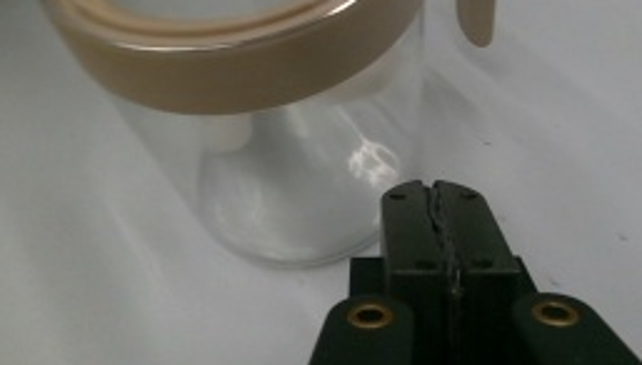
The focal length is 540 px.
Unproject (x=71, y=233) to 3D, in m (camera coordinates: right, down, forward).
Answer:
(-0.080, 0.017, 0.186)

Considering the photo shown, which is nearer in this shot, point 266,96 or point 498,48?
point 266,96

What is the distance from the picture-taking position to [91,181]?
195 mm

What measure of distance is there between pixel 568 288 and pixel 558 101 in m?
0.071

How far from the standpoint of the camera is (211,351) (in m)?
0.158

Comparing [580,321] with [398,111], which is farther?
[398,111]

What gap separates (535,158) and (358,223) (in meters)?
0.063

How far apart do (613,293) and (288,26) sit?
12.1 cm

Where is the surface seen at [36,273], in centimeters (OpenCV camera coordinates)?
(-8.8, 2.8, 18.0)

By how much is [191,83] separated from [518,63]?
0.459ft

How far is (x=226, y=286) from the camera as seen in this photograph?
0.168m

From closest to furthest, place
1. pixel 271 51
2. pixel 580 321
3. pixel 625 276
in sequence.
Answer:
pixel 580 321
pixel 271 51
pixel 625 276

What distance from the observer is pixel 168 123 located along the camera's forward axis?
203 millimetres

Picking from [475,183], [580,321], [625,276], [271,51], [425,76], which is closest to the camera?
[580,321]

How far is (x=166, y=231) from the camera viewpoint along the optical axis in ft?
0.594

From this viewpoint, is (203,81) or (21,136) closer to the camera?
(203,81)

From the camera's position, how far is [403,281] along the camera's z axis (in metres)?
0.077

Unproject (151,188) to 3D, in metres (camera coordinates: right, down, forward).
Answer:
(-0.057, 0.002, 0.191)

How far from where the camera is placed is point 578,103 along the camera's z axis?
0.185 m

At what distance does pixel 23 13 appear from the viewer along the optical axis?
246 millimetres

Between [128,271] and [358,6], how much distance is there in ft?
0.386

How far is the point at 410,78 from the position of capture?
199 mm

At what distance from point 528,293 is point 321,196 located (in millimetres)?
112
